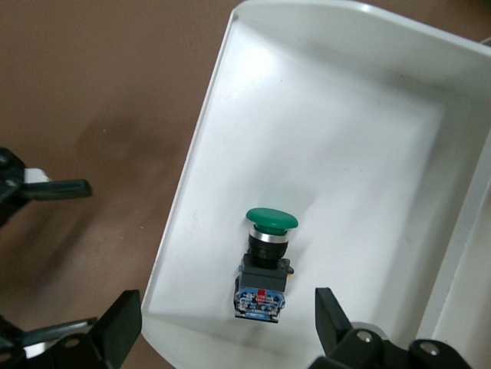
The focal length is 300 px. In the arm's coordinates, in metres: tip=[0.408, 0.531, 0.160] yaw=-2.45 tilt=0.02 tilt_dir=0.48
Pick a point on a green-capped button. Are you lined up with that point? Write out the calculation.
Green-capped button: pixel (273, 222)
Where the gripper would land: (234, 248)
Error right in the picture ~ 0.029 m
Error up in the picture ~ 0.028 m
Picture right, in the arm's axes = (cos(yaw), sin(yaw)) = (cos(-2.45), sin(-2.45)) = (-0.770, -0.638)
Picture up, in the arm's axes = (-sin(yaw), cos(yaw)) = (0.638, -0.770)
Move = error right * picture right + error up * picture up = 0.029 * (-0.770, -0.638) + 0.028 * (0.638, -0.770) = (-0.004, -0.040) m
Goal = tip + move = (0.408, 0.531) + (-0.004, -0.040) = (0.404, 0.491) m
Distance to move = sqrt((-0.004)**2 + (-0.040)**2) = 0.040 m
Lined up (within 0.02 m)? 0.040 >= 0.02, so no
